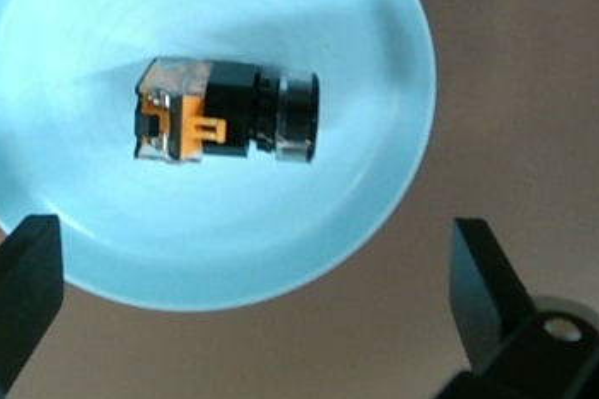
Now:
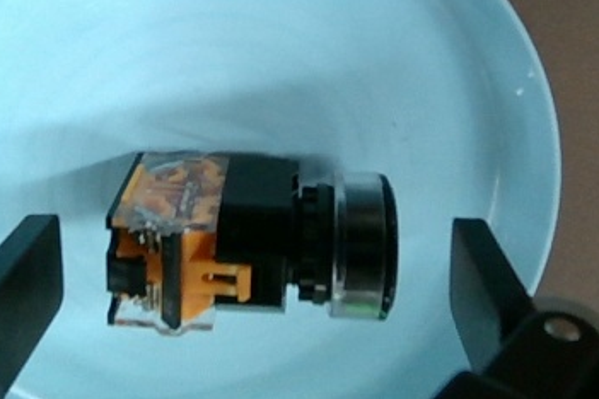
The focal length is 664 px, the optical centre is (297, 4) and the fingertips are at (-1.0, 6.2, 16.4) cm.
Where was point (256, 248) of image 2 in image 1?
[230, 108]
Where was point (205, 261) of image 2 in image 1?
[197, 117]
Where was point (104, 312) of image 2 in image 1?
[132, 150]
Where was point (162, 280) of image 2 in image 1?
[169, 129]
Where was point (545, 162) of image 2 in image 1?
[425, 73]
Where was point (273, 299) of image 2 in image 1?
[240, 144]
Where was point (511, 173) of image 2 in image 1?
[404, 82]
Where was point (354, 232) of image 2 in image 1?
[291, 106]
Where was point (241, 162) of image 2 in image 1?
[221, 64]
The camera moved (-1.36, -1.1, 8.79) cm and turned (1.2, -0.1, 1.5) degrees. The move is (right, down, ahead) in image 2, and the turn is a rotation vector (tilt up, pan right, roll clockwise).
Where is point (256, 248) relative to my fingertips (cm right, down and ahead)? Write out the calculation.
Same point in image 1: (230, 108)
Lens distortion: small
With the camera's turn undone = (230, 108) rotated by (-1.2, 0.1, -1.5) degrees = (234, 124)
Disparity in y = 124 - 248 = -124 px
Pixels from centre = 124 - 4 = 120 px
Depth = (focal length * move down - pixels from centre * move ahead) / disparity = (664 * (-1.1) - 120 * 8.79) / (-124) = (-730.4 - 1054.8) / (-124) = -1785.2 / (-124) = 14.4 cm
Right of the camera = (x - centre x) * depth / focal length = (256 - 297) * 14.4 / 664 = -0.9 cm
Down from the camera = (y - centre y) * depth / focal length = (248 - 4) * 14.4 / 664 = 5.3 cm
Offset = (right, down, depth) - fingertips = (-0.9, 5.3, 14.4) - (-1.0, 6.2, 16.4) = (0.1, -0.9, -2.0) cm
If I closed now, would that point be between the fingertips? maybe
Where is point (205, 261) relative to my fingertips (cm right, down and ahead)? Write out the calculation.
Same point in image 1: (197, 117)
Lens distortion: small
With the camera's turn undone = (197, 117) rotated by (-1.2, 0.1, -1.5) degrees = (201, 134)
Disparity in y = 134 - 261 = -127 px
Pixels from centre = 134 - 4 = 130 px
Depth = (focal length * move down - pixels from centre * move ahead) / disparity = (664 * (-1.1) - 130 * 8.79) / (-127) = (-730.4 - 1142.7) / (-127) = -1873.1 / (-127) = 14.7 cm
Right of the camera = (x - centre x) * depth / focal length = (205 - 297) * 14.7 / 664 = -2.0 cm
Down from the camera = (y - centre y) * depth / focal length = (261 - 4) * 14.7 / 664 = 5.7 cm
Offset = (right, down, depth) - fingertips = (-2.0, 5.7, 14.7) - (-1.0, 6.2, 16.4) = (-1.0, -0.5, -1.7) cm
If I closed now, would that point be between the fingertips? yes
